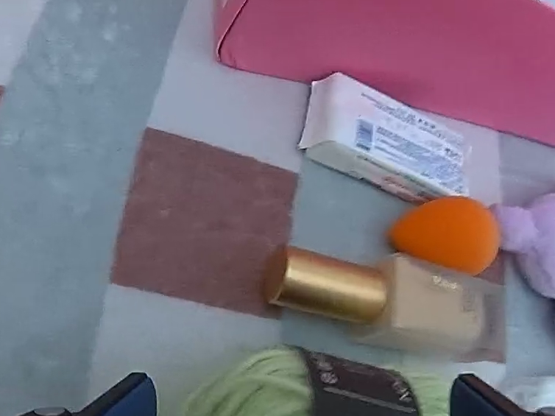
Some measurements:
Quick check: width of the gold cap at pixel x=303, y=280? Measure in cm. 2.3 cm
How long is the gold cap at pixel x=303, y=280 from one end to the other? Measure in cm. 5.0 cm
How far off is the gold cap at pixel x=303, y=280 from whoever took this picture? Measure in cm. 20.9 cm
Estimate depth: the rug at pixel x=26, y=196. Measure in cm. 19.3 cm
